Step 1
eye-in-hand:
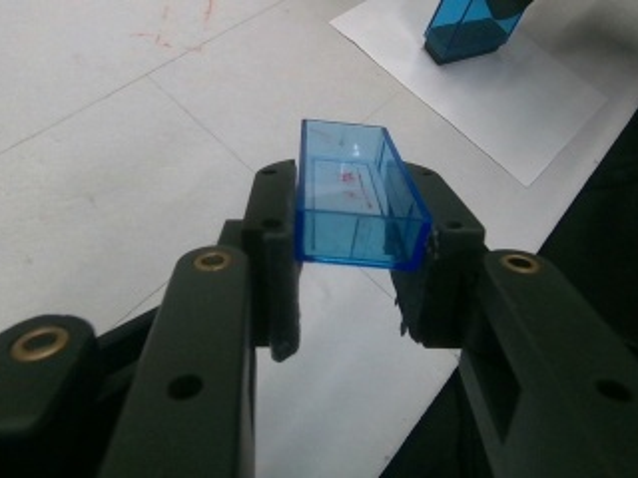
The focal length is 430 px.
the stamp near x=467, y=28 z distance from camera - 9.4 inches
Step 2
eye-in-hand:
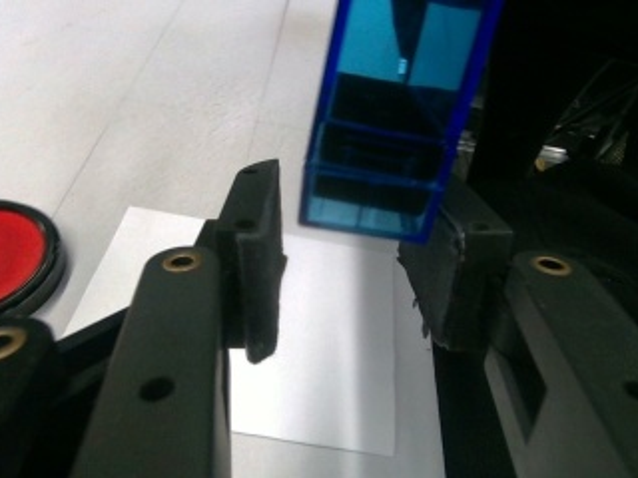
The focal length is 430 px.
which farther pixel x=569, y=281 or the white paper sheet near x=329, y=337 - the white paper sheet near x=329, y=337
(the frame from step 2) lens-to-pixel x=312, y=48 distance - 14.5 inches
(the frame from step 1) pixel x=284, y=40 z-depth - 9.6 inches
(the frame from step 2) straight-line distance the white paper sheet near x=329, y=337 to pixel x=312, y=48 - 10.5 inches
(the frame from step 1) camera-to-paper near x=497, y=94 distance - 10.1 inches
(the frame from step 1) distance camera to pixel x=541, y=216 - 8.8 inches
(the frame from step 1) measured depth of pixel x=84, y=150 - 7.5 inches
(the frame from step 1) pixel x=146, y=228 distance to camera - 7.1 inches
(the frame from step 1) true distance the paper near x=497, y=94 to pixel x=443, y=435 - 7.6 inches
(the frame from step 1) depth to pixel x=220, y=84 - 8.7 inches
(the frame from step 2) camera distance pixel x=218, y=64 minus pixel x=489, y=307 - 9.8 inches
